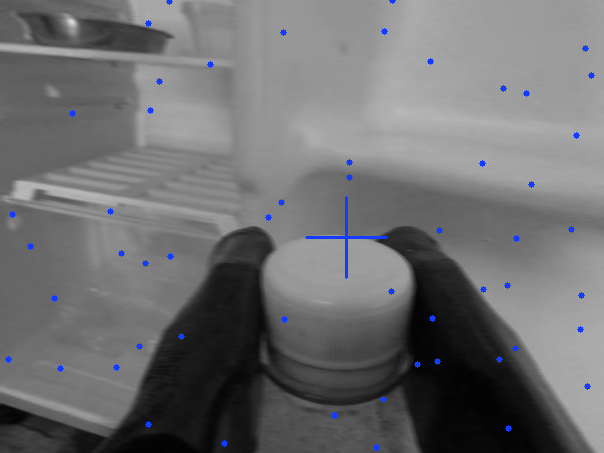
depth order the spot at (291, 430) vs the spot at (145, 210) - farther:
the spot at (145, 210)
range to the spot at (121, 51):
41.6 centimetres
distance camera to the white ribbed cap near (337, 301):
6.3 centimetres
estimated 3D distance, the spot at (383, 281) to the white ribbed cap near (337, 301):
1.1 centimetres
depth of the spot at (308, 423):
7.0 centimetres
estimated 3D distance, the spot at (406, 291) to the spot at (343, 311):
1.3 centimetres
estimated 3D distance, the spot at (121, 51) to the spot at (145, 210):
18.2 centimetres
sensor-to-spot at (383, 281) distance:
6.8 centimetres
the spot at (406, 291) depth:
6.7 centimetres
